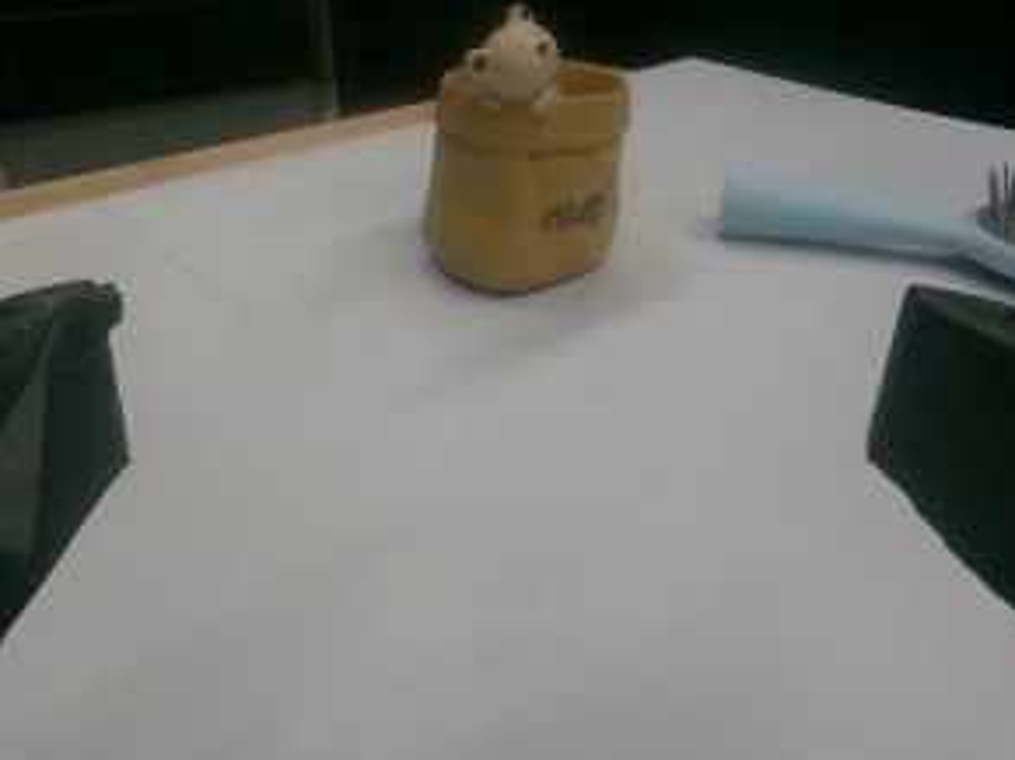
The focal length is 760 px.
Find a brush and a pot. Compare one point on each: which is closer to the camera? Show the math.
Brush: at (943, 225), depth ≈ 32.8 cm
Pot: at (530, 180), depth ≈ 28.0 cm
Compare the depths: 28.0 < 32.8
Closer to the camera: pot
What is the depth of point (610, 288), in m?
0.315
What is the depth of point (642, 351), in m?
0.274
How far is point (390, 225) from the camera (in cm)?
36.5
